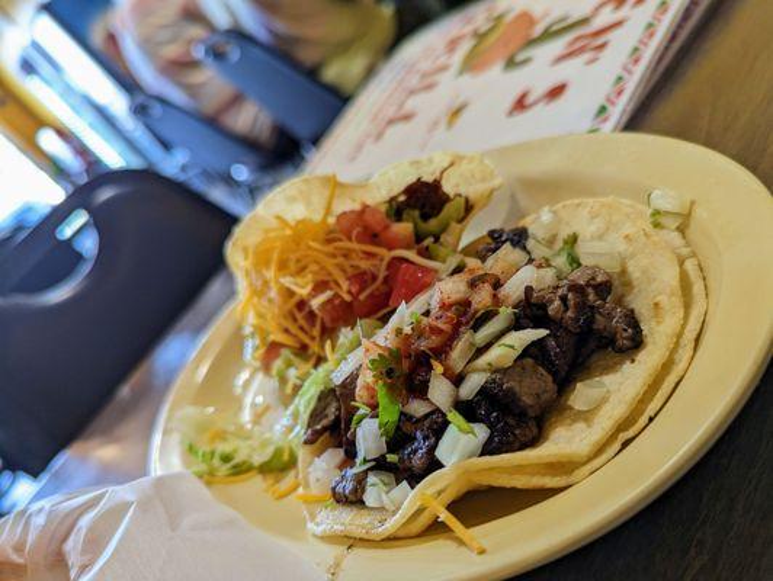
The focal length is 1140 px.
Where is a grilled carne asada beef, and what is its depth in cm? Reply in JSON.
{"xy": [502, 387], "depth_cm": 35.9}
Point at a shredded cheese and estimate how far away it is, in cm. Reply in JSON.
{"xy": [305, 278], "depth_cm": 46.7}
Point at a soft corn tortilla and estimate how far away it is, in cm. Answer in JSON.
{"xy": [563, 420], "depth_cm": 36.2}
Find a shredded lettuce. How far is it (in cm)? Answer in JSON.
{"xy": [259, 442], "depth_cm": 45.6}
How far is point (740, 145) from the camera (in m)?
0.40
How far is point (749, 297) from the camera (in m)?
0.34
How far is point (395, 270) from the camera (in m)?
0.45
